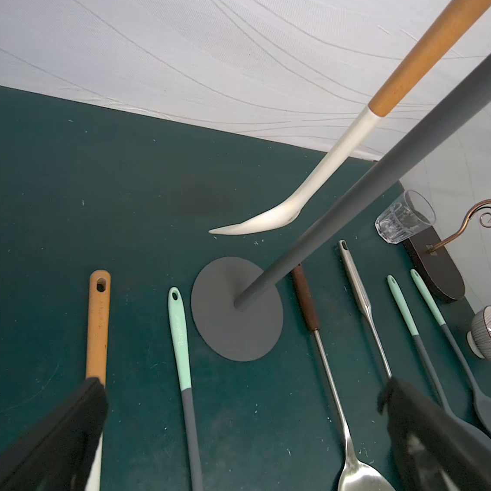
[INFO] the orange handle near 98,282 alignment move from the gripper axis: Left by 0.168 metres, then down by 0.113 metres.
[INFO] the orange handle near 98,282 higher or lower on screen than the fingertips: Higher.
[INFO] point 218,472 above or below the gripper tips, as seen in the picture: Below.
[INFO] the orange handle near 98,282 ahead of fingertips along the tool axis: 0.212 metres.
